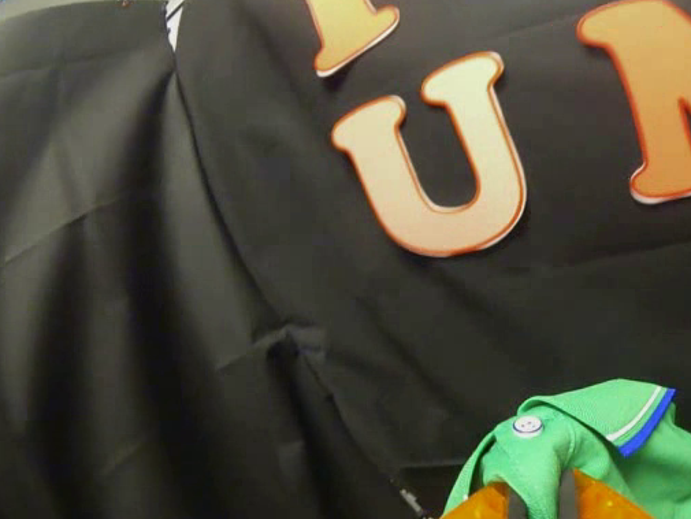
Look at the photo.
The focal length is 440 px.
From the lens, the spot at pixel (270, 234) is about 91 centimetres away.
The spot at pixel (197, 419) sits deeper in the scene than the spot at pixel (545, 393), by 13 centimetres.
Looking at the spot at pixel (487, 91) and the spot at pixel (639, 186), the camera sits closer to the spot at pixel (639, 186).
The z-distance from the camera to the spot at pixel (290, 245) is 91 centimetres.
